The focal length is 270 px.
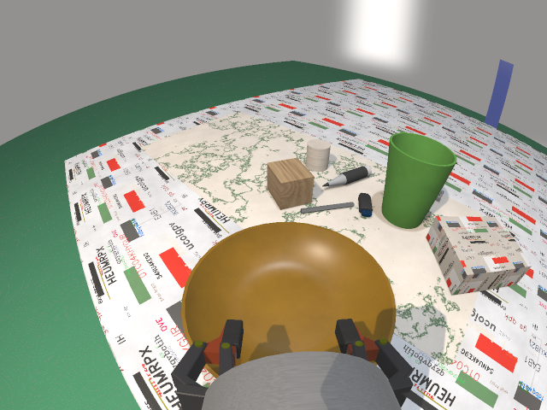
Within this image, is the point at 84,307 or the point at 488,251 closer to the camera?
the point at 488,251

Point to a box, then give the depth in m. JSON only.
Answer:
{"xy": [476, 254], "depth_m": 0.231}

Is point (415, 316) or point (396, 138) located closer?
point (415, 316)

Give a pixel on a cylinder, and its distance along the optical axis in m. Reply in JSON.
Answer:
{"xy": [317, 155], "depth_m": 0.409}

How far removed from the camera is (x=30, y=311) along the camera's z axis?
2.452 feet

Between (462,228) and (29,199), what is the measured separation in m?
2.30

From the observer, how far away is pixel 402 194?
0.29 meters

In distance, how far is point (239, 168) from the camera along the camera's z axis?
43.3cm

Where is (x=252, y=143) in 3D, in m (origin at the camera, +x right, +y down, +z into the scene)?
(-0.041, -0.121, 0.512)

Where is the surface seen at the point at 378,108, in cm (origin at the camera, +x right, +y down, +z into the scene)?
(31.7, -29.1, 73.1)

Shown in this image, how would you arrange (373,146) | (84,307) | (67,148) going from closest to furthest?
(373,146)
(84,307)
(67,148)

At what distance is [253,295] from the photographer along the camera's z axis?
24.2 cm

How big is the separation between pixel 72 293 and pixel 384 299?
3.880ft

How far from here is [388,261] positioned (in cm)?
27.7

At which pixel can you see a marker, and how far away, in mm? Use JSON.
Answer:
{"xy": [350, 176], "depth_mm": 388}

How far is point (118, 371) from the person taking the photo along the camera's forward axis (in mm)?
646

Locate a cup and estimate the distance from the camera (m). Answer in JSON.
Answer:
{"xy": [414, 178], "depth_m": 0.267}

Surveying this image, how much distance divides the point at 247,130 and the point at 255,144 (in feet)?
0.26

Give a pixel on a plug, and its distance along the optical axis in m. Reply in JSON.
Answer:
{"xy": [365, 205], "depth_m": 0.342}

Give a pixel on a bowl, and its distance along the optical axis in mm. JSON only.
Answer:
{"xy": [286, 290], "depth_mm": 247}

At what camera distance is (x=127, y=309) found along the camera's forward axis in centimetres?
22.5

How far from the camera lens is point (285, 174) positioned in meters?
0.34

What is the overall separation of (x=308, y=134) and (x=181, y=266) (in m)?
0.39
